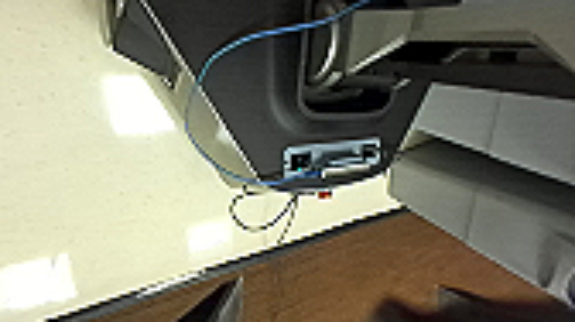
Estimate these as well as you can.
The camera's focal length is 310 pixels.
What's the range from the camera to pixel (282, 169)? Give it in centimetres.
about 50.4 cm
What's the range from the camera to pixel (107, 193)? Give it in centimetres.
about 72.8 cm
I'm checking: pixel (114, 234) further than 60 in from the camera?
no
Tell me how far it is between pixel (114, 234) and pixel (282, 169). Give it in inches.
about 20.2 in
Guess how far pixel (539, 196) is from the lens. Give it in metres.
about 0.856 m
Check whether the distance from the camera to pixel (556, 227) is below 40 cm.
no
